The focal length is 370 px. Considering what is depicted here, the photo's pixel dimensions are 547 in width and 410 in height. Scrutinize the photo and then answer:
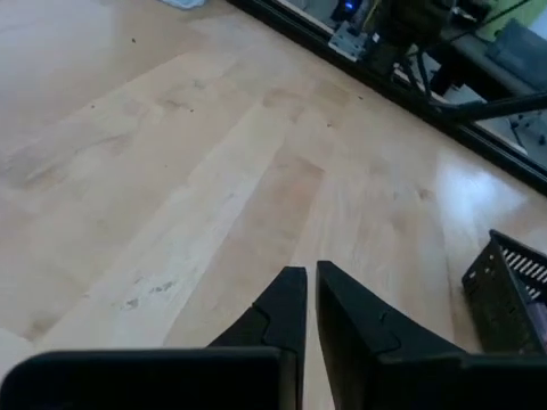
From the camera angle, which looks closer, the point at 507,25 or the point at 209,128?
the point at 209,128

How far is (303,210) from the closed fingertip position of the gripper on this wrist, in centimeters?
19.8

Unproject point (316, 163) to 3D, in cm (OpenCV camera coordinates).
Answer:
(4.2, -4.1, 36.4)

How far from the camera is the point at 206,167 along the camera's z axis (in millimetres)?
290

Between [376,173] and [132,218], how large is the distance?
26.8cm

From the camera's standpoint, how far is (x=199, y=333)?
19.7 centimetres

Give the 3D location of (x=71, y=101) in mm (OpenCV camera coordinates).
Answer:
(-151, -77, 275)

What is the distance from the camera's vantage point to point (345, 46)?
0.584 m

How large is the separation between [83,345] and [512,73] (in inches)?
39.32

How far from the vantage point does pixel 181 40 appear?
41.6cm

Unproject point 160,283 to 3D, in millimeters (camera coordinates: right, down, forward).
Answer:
(-64, 44, 207)

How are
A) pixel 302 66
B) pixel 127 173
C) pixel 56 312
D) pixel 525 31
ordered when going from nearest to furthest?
pixel 56 312 → pixel 127 173 → pixel 302 66 → pixel 525 31

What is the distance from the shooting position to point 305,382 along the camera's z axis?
8.06 inches

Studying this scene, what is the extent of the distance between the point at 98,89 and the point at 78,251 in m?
0.158

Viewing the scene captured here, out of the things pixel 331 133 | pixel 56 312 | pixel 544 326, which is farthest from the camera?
pixel 331 133

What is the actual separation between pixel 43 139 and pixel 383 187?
0.306 m

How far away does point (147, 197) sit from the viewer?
0.803 feet

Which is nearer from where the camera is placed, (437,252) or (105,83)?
(105,83)

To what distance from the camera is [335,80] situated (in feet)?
1.772

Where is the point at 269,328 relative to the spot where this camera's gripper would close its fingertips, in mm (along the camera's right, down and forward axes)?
(-11, 1, -44)

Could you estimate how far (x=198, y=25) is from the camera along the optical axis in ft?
1.523

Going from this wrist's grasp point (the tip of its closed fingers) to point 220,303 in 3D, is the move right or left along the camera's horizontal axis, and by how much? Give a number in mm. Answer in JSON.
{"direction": "left", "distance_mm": 42}

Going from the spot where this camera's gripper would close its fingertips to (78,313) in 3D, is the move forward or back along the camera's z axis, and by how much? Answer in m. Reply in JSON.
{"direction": "forward", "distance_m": 0.068}

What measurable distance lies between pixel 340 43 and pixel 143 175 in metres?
0.448

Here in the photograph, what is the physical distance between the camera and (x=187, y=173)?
0.906ft

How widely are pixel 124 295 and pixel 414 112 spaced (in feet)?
1.733
